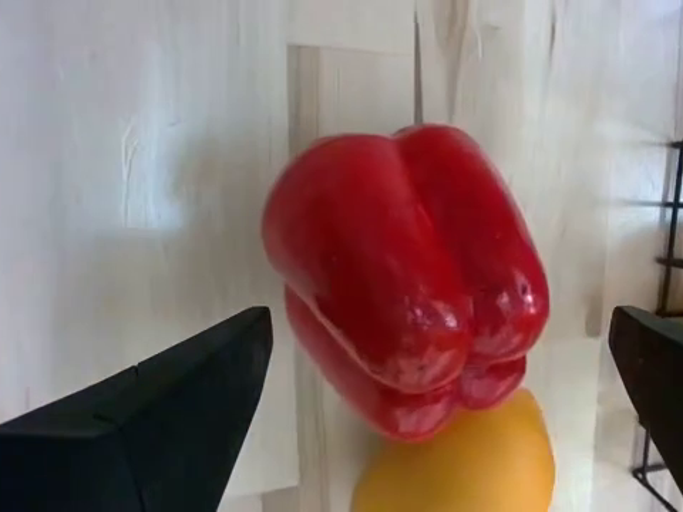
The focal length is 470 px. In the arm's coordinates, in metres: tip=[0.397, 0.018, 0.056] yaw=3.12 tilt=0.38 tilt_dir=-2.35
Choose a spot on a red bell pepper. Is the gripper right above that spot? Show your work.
Red bell pepper: at (409, 278)
Going straight down, the gripper lands at: (454, 331)
Gap right in the image ~ -0.014 m
Gap up in the image ~ 0.015 m
Image right, in the arm's axes = (cos(yaw), sin(yaw)) = (cos(3.12), sin(3.12)) = (-1.000, 0.022)
Image up, in the arm's axes = (-sin(yaw), cos(yaw)) = (-0.022, -1.000)
Move = gap right * image right + gap up * image up = -0.014 * (-1.000, 0.022) + 0.015 * (-0.022, -1.000) = (0.014, -0.015) m
New position = tip + move = (0.397, 0.018) + (0.014, -0.015) = (0.411, 0.003) m
Length of the move = sqrt(0.014**2 + (-0.015)**2) = 0.021 m
Lined up (within 0.02 m)? 0.021 >= 0.02, so no
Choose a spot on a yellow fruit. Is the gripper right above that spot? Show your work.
Yellow fruit: at (454, 462)
Going straight down, the gripper lands at: (454, 331)
Gap right in the image ~ 0.008 m
Gap up in the image ~ -0.043 m
Image right, in the arm's axes = (cos(yaw), sin(yaw)) = (cos(3.12), sin(3.12)) = (-1.000, 0.022)
Image up, in the arm's axes = (-sin(yaw), cos(yaw)) = (-0.022, -1.000)
Move = gap right * image right + gap up * image up = 0.008 * (-1.000, 0.022) + (-0.043) * (-0.022, -1.000) = (-0.007, 0.043) m
New position = tip + move = (0.397, 0.018) + (-0.007, 0.043) = (0.390, 0.061) m
Length of the move = sqrt((-0.007)**2 + 0.043**2) = 0.044 m
Lined up (within 0.02 m)? 0.044 >= 0.02, so no
